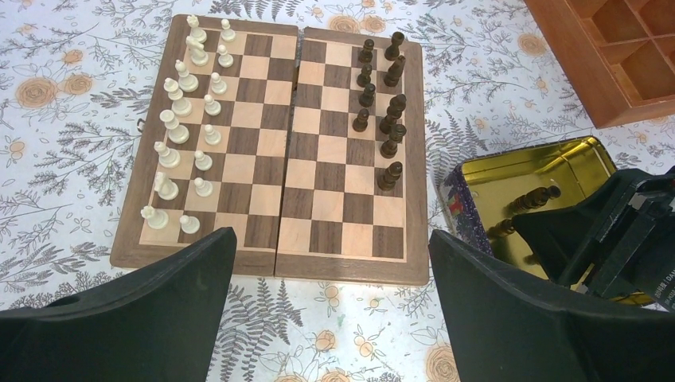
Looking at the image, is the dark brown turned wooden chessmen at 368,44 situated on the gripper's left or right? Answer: Right.
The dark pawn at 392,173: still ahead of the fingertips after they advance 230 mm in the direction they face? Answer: No.
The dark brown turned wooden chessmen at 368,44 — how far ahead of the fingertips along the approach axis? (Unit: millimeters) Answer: About 286 mm.
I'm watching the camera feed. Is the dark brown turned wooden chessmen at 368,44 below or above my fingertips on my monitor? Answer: Above.
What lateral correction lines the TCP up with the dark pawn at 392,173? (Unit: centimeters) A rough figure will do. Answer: Right by 5 cm.
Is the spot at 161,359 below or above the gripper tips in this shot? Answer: Below.
